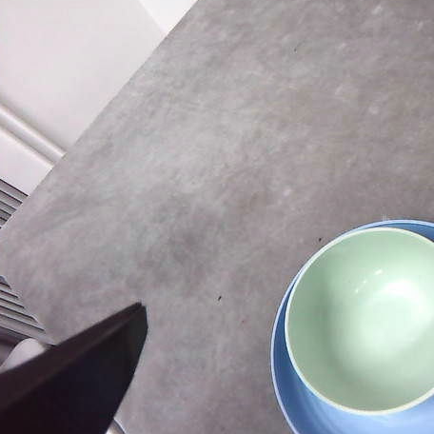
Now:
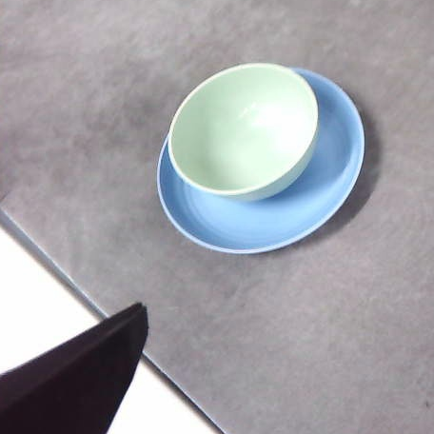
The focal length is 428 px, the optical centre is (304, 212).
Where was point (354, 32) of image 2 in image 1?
[376, 141]
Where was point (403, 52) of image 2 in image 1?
[427, 155]
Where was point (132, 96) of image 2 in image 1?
[176, 231]
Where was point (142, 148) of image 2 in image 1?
[185, 283]
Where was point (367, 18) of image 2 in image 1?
[388, 125]
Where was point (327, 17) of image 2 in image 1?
[349, 130]
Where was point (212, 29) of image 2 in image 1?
[244, 157]
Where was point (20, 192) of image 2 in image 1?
hidden
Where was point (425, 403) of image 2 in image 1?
out of view
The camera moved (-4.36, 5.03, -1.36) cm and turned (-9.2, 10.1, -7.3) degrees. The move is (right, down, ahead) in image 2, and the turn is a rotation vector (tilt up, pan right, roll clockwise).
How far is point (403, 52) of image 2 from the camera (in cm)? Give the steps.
Match in image 1: (427, 155)
Lens distortion: small
Corrected for the turn = (427, 155) rotated by (9.2, -10.1, 7.3) degrees = (362, 98)
Shift in y = 98 - 52 = 46 px
Pixels from centre = 98 - 212 = -114 px
Depth = (focal length * move down - pixels from centre * move ahead) / shift = (428 * 5.03 - (-114) * (-1.36)) / 46 = (2152.84 - 155.04) / 46 = 1997.8 / 46 = 43.4 cm
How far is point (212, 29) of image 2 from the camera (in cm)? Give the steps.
Match in image 1: (244, 157)
Lens distortion: small
Corrected for the turn = (244, 157) rotated by (9.2, -10.1, 7.3) degrees = (173, 68)
Shift in x = 173 - 212 = -39 px
Pixels from centre = 173 - 304 = -131 px
Depth = (focal length * move right - pixels from centre * move ahead) / shift = (428 * (-4.36) - (-131) * (-1.36)) / (-39) = (-1866.08 - 178.16) / (-39) = -2044.24 / (-39) = 52.4 cm
